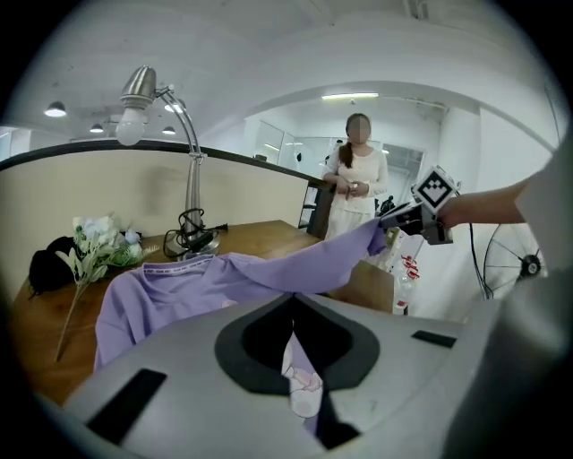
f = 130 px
Would you say the surface at [337, 278] or the surface at [367, 218] is farther from the camera?
=> the surface at [367, 218]
Given the surface at [292, 132] and the surface at [372, 177], return the one closer to the camera.
=> the surface at [372, 177]
distance from camera to the surface at [323, 217], in cm? Roughly is fine.
=> 136 centimetres
Could you tell me how far apart the surface at [337, 278] and the surface at [342, 135] really are, in cm? Roughly is fine.
=> 361 centimetres
